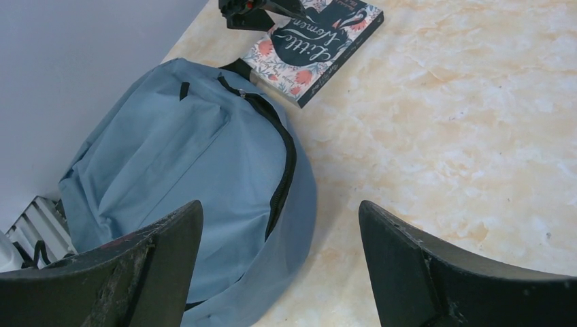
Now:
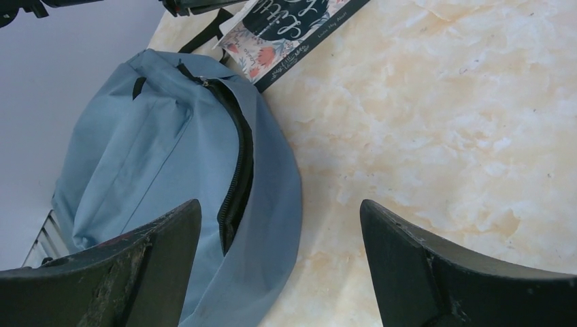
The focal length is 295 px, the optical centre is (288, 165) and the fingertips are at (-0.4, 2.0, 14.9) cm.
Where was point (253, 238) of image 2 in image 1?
[284, 228]
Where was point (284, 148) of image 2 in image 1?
[305, 159]
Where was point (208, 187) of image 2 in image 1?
[254, 180]
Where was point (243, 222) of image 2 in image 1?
[282, 213]
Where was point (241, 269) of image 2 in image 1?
[277, 250]
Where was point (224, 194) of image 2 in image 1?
[275, 187]
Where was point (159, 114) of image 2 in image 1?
[201, 116]
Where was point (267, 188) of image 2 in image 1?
[293, 190]
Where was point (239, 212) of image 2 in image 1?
[283, 203]
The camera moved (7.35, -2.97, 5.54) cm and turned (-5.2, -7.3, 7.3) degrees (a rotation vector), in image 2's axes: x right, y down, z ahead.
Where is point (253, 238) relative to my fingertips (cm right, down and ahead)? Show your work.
Match in image 1: (284, 228)
Lens distortion: small
Corrected for the turn = (284, 228) rotated by (5.2, 7.3, -7.3) degrees = (328, 198)
Shift in x = 328 − 253 = 75 px
Pixels from centre = 328 − 288 = 40 px
Depth = (focal length × move right − pixels from centre × move ahead) ÷ shift = (295 × 7.35 − 40 × 5.54) ÷ 75 = (2168.25 − 221.6) ÷ 75 = 1946.65 ÷ 75 = 26.0 cm
Right of the camera = (x − centre x) × depth ÷ focal length = (253 − 288) × 26.0 ÷ 295 = -3.1 cm
Down from the camera = (y − centre y) × depth ÷ focal length = (238 − 165) × 26.0 ÷ 295 = 6.4 cm
From the fingertips = (right, down, depth) − fingertips = (-3.1, 6.4, 26.0) − (-0.4, 2.0, 14.9) = (-2.7, 4.4, 11.1) cm
Would the fingertips close on that exact spot? no
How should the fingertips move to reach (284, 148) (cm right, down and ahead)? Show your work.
Match in image 1: (305, 159)
Lens distortion: small
Corrected for the turn = (305, 159) rotated by (5.2, 7.3, -7.3) degrees = (341, 127)
Shift in x = 341 − 284 = 57 px
Pixels from centre = 341 − 288 = 53 px
Depth = (focal length × move right − pixels from centre × move ahead) ÷ shift = (295 × 7.35 − 53 × 5.54) ÷ 57 = (2168.25 − 293.62) ÷ 57 = 1874.63 ÷ 57 = 32.9 cm
Right of the camera = (x − centre x) × depth ÷ focal length = (284 − 288) × 32.9 ÷ 295 = -0.4 cm
Down from the camera = (y − centre y) × depth ÷ focal length = (148 − 165) × 32.9 ÷ 295 = -1.9 cm
From the fingertips = (right, down, depth) − fingertips = (-0.4, -1.9, 32.9) − (-0.4, 2.0, 14.9) = (0.0, -3.9, 18.0) cm
Would the fingertips close on that exact spot? no
